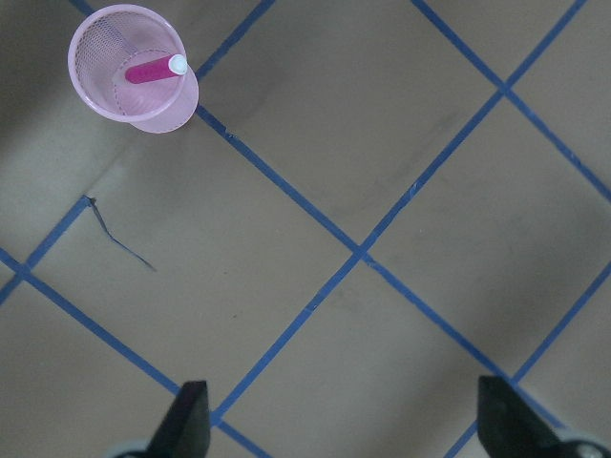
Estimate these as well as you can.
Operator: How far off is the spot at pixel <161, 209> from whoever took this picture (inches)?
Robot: 17.9 inches
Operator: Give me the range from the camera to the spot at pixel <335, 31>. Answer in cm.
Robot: 46.0 centimeters
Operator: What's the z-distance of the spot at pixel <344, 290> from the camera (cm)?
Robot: 48.3 centimeters
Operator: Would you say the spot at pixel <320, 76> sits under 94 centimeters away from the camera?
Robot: yes
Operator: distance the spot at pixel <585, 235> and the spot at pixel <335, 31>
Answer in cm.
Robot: 36.3 centimeters
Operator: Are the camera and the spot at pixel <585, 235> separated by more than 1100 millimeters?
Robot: no
